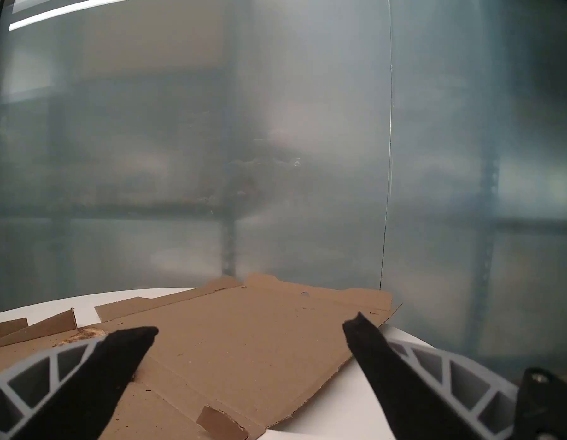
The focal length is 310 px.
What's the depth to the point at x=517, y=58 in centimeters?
81.8 cm
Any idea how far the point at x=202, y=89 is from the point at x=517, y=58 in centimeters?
91.7 cm
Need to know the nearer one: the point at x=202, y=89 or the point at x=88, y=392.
the point at x=88, y=392
